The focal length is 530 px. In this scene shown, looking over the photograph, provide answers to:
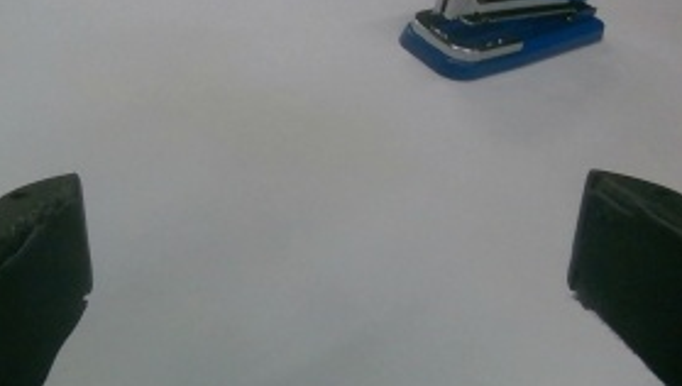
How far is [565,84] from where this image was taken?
0.31m

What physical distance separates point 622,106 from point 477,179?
0.389 feet

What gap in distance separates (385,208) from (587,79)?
17.5cm

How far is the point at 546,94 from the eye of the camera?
11.91 inches

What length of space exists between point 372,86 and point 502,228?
0.348ft

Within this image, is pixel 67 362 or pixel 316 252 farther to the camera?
pixel 316 252

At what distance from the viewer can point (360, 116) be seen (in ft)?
0.87

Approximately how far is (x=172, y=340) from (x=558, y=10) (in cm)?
29.8

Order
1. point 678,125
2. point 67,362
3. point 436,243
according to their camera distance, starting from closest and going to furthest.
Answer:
point 67,362
point 436,243
point 678,125

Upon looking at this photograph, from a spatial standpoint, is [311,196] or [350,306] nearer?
[350,306]

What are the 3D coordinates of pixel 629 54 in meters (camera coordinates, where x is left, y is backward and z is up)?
(-0.180, -0.352, 0.088)

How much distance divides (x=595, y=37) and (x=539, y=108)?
10.1 centimetres

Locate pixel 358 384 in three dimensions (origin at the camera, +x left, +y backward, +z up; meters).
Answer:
(-0.004, -0.164, -0.057)

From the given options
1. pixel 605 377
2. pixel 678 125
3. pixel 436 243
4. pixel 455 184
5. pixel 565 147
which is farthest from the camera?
pixel 678 125

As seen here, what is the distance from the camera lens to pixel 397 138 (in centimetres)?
25.6

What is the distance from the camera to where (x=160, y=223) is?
0.20 m

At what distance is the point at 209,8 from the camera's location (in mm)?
327

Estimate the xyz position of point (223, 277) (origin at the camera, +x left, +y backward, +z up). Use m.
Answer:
(0.041, -0.183, -0.029)

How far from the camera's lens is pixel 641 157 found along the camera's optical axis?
27.1 centimetres

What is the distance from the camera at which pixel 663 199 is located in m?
0.09

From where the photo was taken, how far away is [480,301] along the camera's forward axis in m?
0.19

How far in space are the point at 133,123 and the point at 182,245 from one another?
0.08 m

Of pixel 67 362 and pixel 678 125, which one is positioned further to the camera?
pixel 678 125
